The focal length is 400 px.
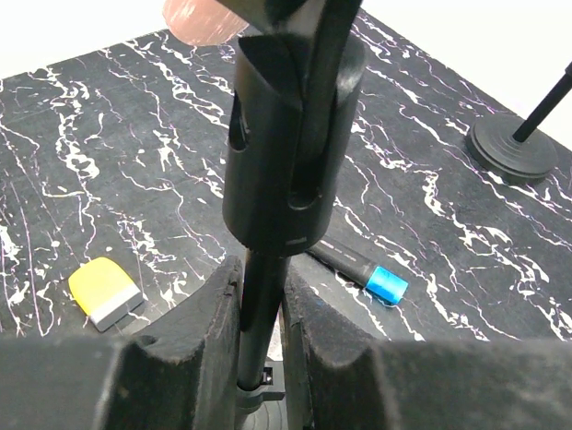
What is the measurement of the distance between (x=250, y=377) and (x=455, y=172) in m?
0.43

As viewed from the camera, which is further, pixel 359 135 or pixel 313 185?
pixel 359 135

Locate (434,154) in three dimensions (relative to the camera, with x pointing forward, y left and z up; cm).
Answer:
(50.9, -18.5, 7.5)

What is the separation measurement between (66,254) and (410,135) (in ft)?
1.39

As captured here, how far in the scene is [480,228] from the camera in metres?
0.45

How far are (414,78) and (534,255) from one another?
0.988 feet

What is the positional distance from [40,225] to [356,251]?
30.8 cm

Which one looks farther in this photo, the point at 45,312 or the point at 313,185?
the point at 45,312

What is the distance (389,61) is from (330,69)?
0.60m

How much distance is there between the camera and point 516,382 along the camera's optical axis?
0.03m

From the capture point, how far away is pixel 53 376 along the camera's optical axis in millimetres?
30

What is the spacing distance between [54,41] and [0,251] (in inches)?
11.80

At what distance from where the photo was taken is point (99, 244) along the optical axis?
362mm

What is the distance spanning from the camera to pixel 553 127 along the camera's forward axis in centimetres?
58.7

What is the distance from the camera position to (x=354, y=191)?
45.2cm

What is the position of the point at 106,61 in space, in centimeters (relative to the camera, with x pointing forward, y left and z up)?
(51.5, 23.8, 20.3)

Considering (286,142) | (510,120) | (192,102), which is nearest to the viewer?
(286,142)

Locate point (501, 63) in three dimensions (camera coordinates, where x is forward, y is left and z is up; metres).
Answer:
(0.620, -0.327, 0.230)

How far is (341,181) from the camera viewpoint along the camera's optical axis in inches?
18.00

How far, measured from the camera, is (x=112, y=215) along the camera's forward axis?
383 millimetres

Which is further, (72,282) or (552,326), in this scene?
(552,326)

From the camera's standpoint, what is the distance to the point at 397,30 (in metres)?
0.67

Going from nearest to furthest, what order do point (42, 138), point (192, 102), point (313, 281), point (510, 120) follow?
point (313, 281) → point (42, 138) → point (192, 102) → point (510, 120)
